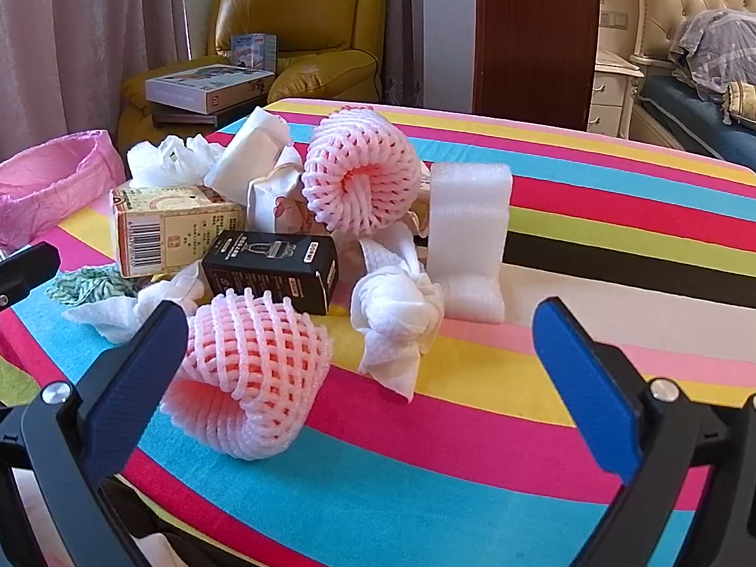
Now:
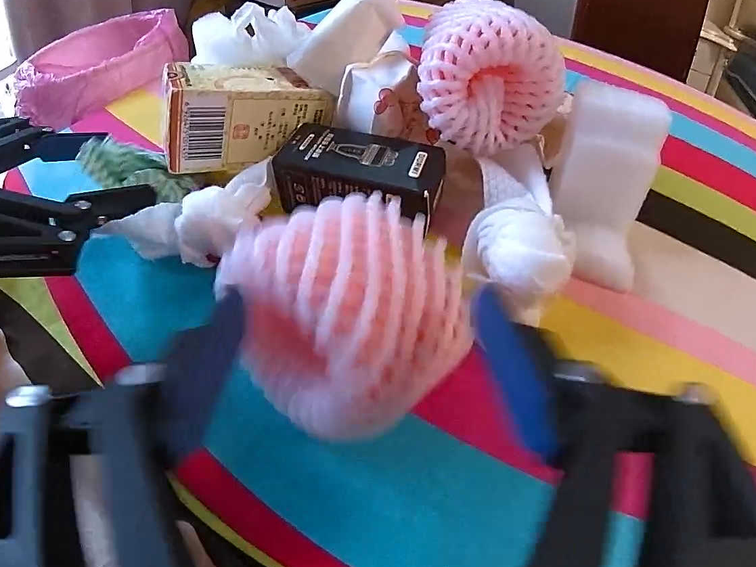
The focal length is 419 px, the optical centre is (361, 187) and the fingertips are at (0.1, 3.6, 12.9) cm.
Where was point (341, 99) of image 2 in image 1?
[249, 208]
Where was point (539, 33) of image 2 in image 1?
[389, 136]
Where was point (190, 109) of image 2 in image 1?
[133, 227]
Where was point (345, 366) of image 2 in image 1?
[254, 408]
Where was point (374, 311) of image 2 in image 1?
[267, 367]
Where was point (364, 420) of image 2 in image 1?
[274, 443]
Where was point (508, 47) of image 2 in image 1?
[364, 153]
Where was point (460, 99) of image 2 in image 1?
[335, 197]
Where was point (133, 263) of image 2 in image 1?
[102, 343]
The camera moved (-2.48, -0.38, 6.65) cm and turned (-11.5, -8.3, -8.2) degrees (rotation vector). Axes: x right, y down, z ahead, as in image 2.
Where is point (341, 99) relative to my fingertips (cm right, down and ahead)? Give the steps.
Match in image 1: (249, 208)
Lens distortion: too large to triangulate
Depth ≈ 24.0 cm
Right of the camera = (x - centre x) · depth / focal length = (341 - 361) · 24.0 / 419 = -1.1 cm
Down from the camera = (y - centre y) · depth / focal length = (99 - 187) · 24.0 / 419 = -5.0 cm
Offset = (right, down, depth) - fingertips = (-1.1, -5.0, 24.0) - (0.1, 3.6, 12.9) = (-1.2, -8.6, 11.1) cm
Between the fingers? no
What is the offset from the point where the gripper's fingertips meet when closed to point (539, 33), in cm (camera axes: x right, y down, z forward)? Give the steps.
Match in image 1: (389, 136)
Lens distortion: too large to triangulate
Depth ≈ 18.7 cm
Right of the camera ≈ 8.9 cm
Down from the camera ≈ -7.8 cm
Offset = (right, down, depth) - fingertips = (8.9, -7.8, 18.7) - (0.1, 3.6, 12.9) = (8.8, -11.4, 5.8) cm
Between the fingers? no
